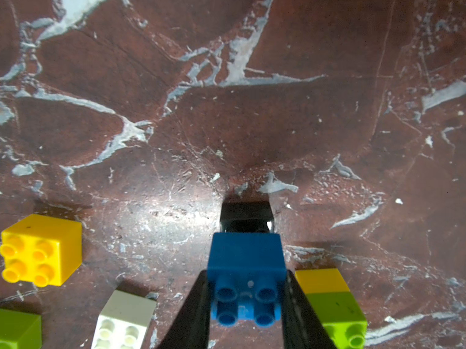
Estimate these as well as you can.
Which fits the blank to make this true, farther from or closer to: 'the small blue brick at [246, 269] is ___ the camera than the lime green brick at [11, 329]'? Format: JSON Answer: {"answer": "closer to"}
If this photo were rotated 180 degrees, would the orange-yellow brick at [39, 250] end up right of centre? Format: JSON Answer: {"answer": "yes"}
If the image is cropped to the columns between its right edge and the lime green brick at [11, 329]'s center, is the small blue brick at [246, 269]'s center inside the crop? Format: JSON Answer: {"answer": "yes"}
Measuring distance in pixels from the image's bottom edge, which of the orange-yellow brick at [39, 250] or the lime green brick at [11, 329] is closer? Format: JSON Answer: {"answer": "the lime green brick"}
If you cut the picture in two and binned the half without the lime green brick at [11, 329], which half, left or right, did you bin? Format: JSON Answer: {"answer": "right"}
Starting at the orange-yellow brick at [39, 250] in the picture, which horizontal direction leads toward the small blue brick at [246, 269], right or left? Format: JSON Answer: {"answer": "right"}
